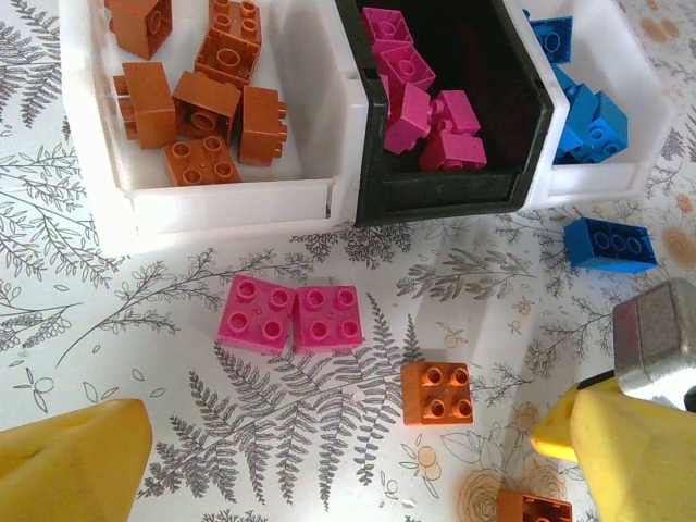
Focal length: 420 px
Find the depth of the blue brick at [609, 244].
Answer:
Close to 11.9 in.
Does the spot at [189, 214] sit beyond the 10 in mark from the camera?
Answer:
Nope
Of the spot at [585, 440] and the spot at [661, 396], which is a longer way from the camera?
Answer:
It would be the spot at [661, 396].
Distance of the spot at [44, 245] relative to the spot at [260, 376]?
Answer:
That's roughly 4.8 in.
Tell me the distance from the viewpoint to the spot at [560, 317].
Answer:
Estimated at 11.5 in.
depth of the spot at [128, 438]
Answer:
Its depth is about 3.4 in.
Can you tell how far the spot at [44, 245] is from the camera?
Answer:
Depth: 7.9 in.
